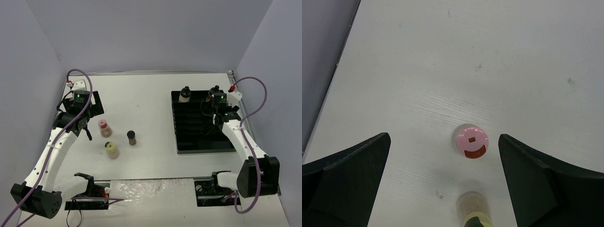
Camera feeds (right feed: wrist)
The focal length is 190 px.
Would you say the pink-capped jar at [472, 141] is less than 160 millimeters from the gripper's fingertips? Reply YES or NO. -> YES
